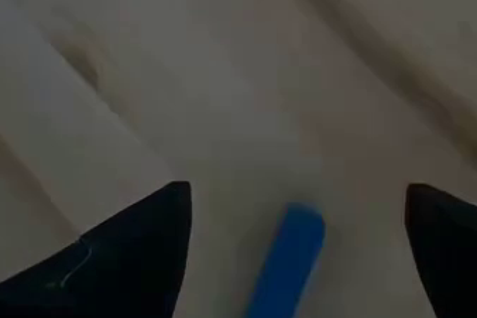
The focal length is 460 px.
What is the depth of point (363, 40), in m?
0.180
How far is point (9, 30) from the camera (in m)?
0.198
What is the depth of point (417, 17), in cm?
17.8
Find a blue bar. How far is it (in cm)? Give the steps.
Position in the image: (280, 284)
Endpoints: (256, 284), (299, 301)
Size in the image = √((299 − 256)² + (301 − 284)²) = 46 px
Actual size ≈ 1.8 cm
Depth = focal length × actual size ÷ size in the image = 460 × 1.8 ÷ 46 = 18.0 cm
